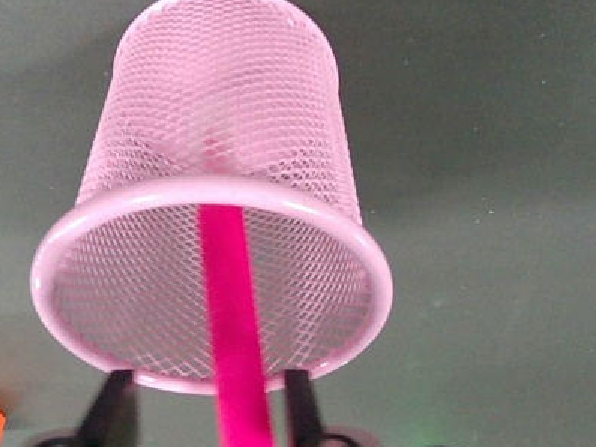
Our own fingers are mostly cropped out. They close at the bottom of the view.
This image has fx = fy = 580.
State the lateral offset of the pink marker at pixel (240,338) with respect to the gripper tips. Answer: Right: 9 millimeters.
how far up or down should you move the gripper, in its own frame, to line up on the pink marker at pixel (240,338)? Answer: Up: 32 millimeters.
